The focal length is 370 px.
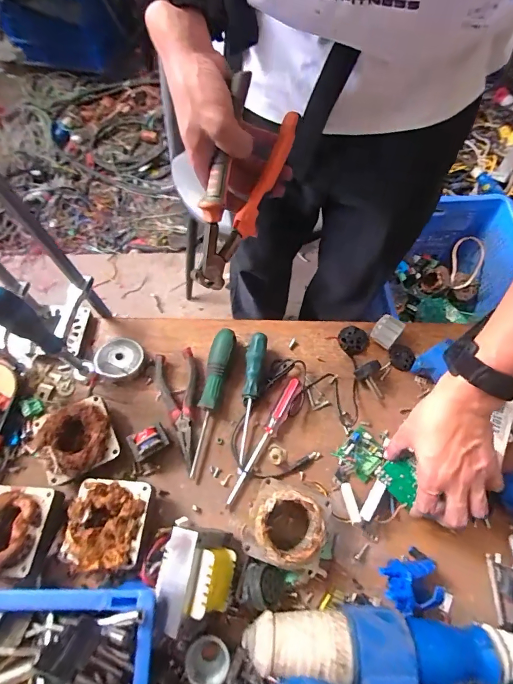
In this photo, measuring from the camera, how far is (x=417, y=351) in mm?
529

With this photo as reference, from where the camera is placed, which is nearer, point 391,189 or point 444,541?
point 444,541

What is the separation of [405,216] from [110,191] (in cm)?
136.1

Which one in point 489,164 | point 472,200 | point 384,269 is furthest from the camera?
point 489,164

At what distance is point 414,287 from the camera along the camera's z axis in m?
1.164

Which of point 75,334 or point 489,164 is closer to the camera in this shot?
point 75,334

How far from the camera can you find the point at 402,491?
43.1cm

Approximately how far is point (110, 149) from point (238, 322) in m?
1.524

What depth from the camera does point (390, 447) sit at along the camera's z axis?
16.69 inches

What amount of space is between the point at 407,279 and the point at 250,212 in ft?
2.923

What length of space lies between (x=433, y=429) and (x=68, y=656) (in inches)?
14.11

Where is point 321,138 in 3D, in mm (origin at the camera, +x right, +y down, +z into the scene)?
(84, -261, 480)

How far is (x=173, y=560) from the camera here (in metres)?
0.373

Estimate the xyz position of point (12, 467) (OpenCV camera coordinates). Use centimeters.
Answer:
(-29.1, 15.0, 44.8)

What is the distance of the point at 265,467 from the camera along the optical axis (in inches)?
18.18

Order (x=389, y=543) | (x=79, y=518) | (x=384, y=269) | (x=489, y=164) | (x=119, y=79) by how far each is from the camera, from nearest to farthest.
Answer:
(x=79, y=518) < (x=389, y=543) < (x=384, y=269) < (x=489, y=164) < (x=119, y=79)

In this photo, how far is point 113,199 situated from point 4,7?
1.108 meters

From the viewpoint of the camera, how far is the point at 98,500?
39.5cm

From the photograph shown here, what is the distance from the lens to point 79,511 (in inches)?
15.35

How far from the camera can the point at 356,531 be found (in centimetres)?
43.5

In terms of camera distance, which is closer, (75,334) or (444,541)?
(444,541)

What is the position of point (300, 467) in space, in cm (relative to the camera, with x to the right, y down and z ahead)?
(5.5, 15.4, 46.2)

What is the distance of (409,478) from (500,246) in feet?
3.141
